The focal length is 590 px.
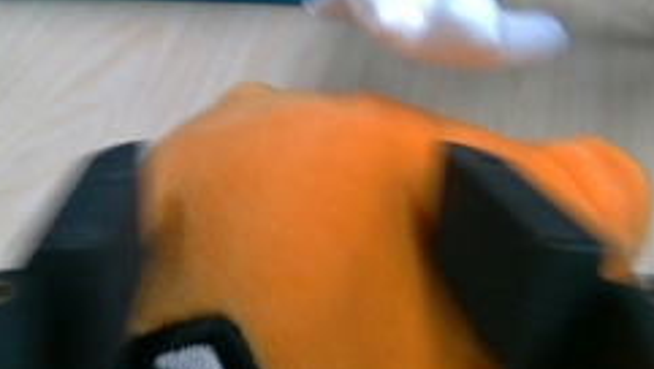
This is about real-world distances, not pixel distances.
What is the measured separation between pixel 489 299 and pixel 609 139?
194 mm

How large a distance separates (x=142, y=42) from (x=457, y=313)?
221 millimetres

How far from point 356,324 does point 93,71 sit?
0.673 feet

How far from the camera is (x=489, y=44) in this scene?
12.6 centimetres

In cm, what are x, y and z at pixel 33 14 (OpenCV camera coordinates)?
(-14.8, -8.6, 27.6)

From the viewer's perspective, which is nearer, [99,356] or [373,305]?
[99,356]

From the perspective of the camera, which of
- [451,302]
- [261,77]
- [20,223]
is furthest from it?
[261,77]

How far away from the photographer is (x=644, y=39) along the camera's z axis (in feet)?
0.979

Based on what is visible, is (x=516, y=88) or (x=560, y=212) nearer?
(x=560, y=212)

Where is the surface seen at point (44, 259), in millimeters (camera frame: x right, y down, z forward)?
(-32, 9, 64)

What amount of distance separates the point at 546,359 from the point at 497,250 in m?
0.015

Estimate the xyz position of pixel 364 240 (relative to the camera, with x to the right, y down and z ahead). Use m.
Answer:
(0.006, 0.009, 0.105)

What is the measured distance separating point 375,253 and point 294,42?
192mm

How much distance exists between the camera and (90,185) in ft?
0.263

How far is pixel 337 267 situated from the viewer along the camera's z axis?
0.101m

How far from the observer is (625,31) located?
0.301m

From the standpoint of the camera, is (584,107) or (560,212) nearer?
(560,212)

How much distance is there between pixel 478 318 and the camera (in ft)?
0.296

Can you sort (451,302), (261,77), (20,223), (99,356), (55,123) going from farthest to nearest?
(261,77), (55,123), (20,223), (451,302), (99,356)

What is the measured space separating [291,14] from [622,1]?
0.168 metres

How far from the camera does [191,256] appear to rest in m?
0.099

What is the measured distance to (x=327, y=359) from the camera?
0.097 metres

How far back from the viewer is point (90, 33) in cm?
27.0
